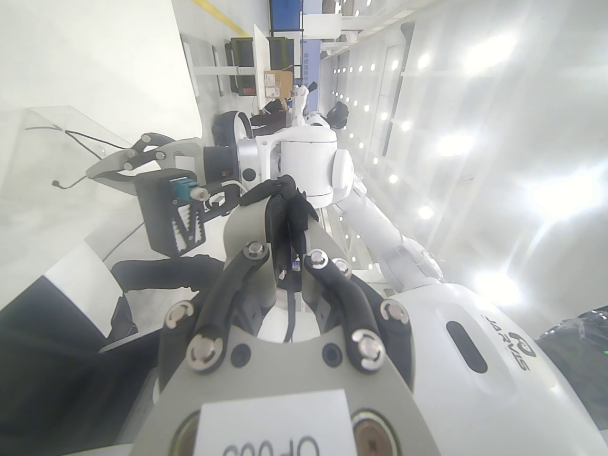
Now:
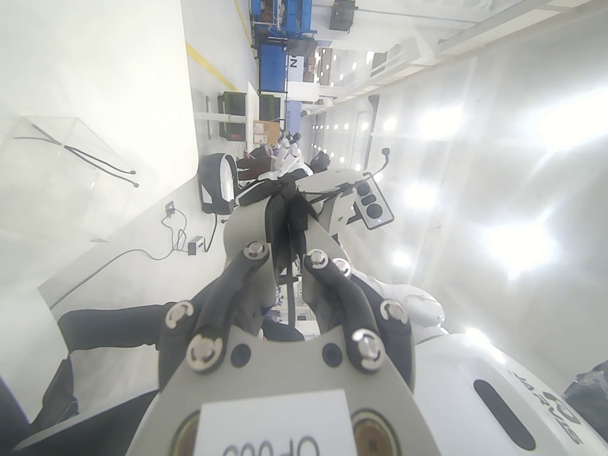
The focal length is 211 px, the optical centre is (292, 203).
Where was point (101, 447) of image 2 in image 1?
[155, 355]
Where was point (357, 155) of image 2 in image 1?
[384, 101]
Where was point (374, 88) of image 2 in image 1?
[409, 14]
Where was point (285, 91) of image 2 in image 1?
[300, 28]
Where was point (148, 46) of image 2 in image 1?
[128, 10]
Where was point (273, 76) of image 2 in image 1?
[286, 10]
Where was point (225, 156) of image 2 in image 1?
[238, 113]
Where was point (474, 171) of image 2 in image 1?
[523, 112]
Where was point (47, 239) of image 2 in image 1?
[72, 210]
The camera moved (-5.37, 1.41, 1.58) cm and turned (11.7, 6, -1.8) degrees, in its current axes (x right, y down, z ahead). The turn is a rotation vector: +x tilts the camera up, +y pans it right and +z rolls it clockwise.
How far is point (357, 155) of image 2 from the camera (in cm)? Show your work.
Match in image 1: (384, 101)
Lens distortion: small
With the camera's turn undone = (384, 101) rotated by (-11.7, -6, 1.8) degrees = (356, 155)
Shift in x = 356 - 357 = -1 px, too small to triangulate
Depth ≈ 625.5 cm
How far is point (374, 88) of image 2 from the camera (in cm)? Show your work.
Match in image 1: (409, 14)
Lens distortion: small
With the camera's turn undone = (409, 14) rotated by (-11.7, -6, 1.8) degrees = (373, 89)
Shift in x = 373 - 374 = -1 px, too small to triangulate
Depth ≈ 586.3 cm
